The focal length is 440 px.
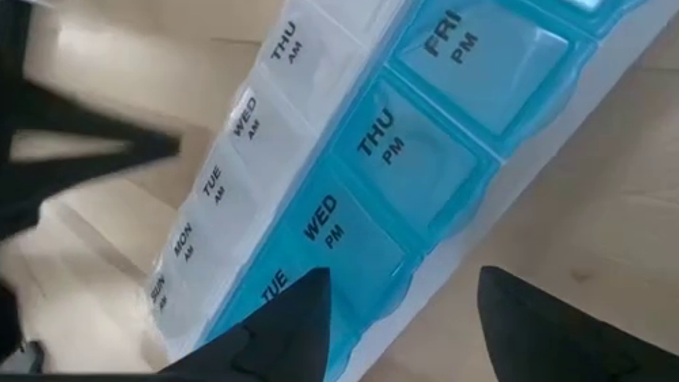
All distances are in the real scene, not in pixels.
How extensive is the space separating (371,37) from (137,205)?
201mm

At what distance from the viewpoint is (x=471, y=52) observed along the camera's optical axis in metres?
0.099

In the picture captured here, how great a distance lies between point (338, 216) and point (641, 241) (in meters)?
0.073

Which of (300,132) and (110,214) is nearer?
(300,132)

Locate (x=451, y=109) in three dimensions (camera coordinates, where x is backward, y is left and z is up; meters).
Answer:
(-0.102, -0.026, 0.019)

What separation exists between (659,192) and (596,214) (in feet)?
0.045

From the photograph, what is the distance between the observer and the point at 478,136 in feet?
0.319

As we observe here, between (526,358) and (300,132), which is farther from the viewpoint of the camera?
(300,132)

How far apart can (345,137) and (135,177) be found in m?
0.194

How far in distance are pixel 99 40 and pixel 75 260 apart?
0.160 m

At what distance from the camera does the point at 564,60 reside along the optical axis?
88 millimetres

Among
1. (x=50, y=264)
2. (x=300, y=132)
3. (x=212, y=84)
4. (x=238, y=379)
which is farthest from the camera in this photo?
(x=50, y=264)

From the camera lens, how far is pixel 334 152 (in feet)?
0.404

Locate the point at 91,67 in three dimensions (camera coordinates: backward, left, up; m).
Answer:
(-0.338, 0.182, 0.091)

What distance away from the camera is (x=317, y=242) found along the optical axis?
0.124 metres

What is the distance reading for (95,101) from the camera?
326 mm

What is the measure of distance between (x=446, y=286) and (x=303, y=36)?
0.085 metres

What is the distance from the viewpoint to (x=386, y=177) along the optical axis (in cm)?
11.2

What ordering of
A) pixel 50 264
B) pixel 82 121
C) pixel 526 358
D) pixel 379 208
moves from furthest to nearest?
pixel 50 264 > pixel 82 121 > pixel 379 208 > pixel 526 358

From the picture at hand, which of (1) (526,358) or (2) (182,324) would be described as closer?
(1) (526,358)

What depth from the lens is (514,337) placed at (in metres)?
0.083

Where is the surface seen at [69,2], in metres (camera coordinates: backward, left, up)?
(-0.383, 0.223, 0.156)

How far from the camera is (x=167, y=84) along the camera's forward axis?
0.253 m
